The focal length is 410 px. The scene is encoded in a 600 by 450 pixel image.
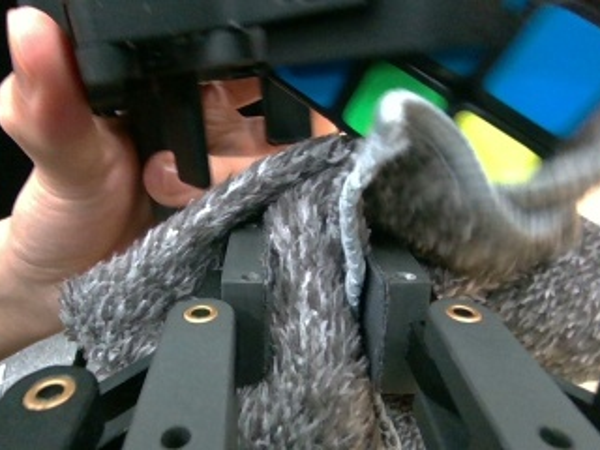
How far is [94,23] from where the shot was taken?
2.83 inches

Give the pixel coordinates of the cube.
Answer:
[479,85]

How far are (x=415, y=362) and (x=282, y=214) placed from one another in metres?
0.039

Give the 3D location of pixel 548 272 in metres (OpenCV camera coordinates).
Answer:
(0.071, 0.014, 0.122)

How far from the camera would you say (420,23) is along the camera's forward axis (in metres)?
0.066

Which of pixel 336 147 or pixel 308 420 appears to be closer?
pixel 308 420

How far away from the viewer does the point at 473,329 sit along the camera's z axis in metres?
0.068

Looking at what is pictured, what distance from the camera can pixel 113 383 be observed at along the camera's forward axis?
6.7 centimetres

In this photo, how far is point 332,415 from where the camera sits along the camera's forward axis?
7.6cm

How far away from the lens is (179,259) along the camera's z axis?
88mm

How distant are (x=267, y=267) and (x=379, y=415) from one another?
0.120 ft

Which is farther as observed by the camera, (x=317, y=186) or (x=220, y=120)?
(x=220, y=120)

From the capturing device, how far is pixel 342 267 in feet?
0.285

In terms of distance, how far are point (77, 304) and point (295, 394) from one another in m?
0.051

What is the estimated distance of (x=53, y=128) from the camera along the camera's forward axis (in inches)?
3.85

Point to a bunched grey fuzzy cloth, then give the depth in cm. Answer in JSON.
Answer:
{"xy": [441, 244], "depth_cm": 10.7}

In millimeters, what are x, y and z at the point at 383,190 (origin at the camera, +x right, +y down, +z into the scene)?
(17, -7, 85)

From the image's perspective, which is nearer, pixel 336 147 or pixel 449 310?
pixel 449 310

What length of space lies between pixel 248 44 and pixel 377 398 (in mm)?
73
